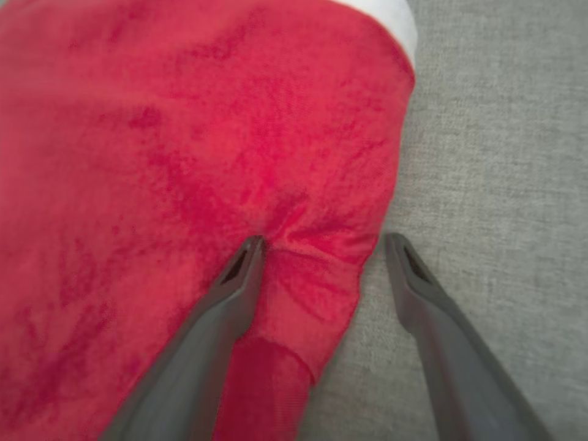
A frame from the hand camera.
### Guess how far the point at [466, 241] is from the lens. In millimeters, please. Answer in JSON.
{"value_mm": 89}

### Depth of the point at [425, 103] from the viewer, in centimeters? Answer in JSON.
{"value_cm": 10.6}

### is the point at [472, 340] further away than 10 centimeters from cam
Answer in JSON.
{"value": false}

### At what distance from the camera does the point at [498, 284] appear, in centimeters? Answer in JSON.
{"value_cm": 8.4}

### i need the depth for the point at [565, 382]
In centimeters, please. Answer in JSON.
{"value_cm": 7.3}

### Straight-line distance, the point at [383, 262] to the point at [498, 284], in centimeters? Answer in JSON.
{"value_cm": 3.3}

